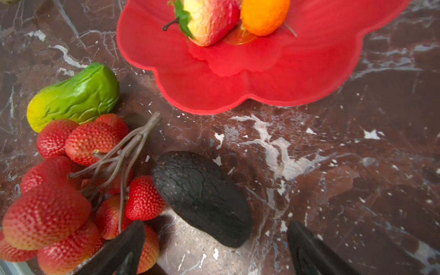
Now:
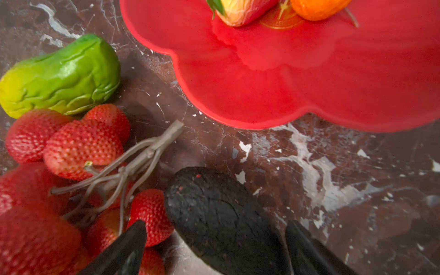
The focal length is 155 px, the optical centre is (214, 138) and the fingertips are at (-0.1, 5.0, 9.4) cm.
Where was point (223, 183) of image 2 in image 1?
[195, 158]
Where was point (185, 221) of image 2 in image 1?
[167, 187]
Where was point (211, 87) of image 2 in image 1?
[187, 91]
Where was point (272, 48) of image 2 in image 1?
[235, 59]
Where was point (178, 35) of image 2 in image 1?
[160, 57]
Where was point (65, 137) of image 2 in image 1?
[79, 132]
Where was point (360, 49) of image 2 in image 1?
[298, 52]
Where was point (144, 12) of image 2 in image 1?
[134, 43]
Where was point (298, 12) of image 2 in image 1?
[249, 30]
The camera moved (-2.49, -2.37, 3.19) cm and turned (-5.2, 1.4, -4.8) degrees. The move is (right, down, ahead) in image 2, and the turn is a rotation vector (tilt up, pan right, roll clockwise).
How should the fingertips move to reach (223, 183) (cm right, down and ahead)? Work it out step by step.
Match in image 1: (195, 158)
Lens distortion: small
Corrected for the turn = (195, 158) rotated by (5.2, -1.4, 4.8) degrees = (190, 142)
Shift in y = 142 − 183 = -41 px
Pixels from centre = 142 − 138 = 4 px
Depth = (focal length × move down − pixels from centre × move ahead) ÷ shift = (155 × (-2.37) − 4 × 3.19) ÷ (-41) = (-367.35 − 12.76) ÷ (-41) = -380.11 ÷ (-41) = 9.3 cm
Right of the camera = (x − centre x) × depth ÷ focal length = (223 − 214) × 9.3 ÷ 155 = 0.5 cm
Down from the camera = (y − centre y) × depth ÷ focal length = (183 − 138) × 9.3 ÷ 155 = 2.7 cm
From the fingertips = (right, down, depth) − fingertips = (0.5, 2.7, 9.3) − (-0.1, 5.0, 9.4) = (0.6, -2.3, -0.1) cm
Between the fingers? no
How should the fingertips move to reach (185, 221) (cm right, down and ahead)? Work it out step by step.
Match in image 1: (167, 187)
Lens distortion: small
Corrected for the turn = (167, 187) rotated by (5.2, -1.4, 4.8) degrees = (161, 168)
Shift in y = 168 − 221 = -53 px
Pixels from centre = 168 − 138 = 30 px
Depth = (focal length × move down − pixels from centre × move ahead) ÷ shift = (155 × (-2.37) − 30 × 3.19) ÷ (-53) = (-367.35 − 95.7) ÷ (-53) = -463.05 ÷ (-53) = 8.7 cm
Right of the camera ≈ -1.6 cm
Down from the camera ≈ 4.4 cm
From the fingertips = (right, down, depth) − fingertips = (-1.6, 4.4, 8.7) − (-0.1, 5.0, 9.4) = (-1.5, -0.6, -0.7) cm
Between the fingers? yes
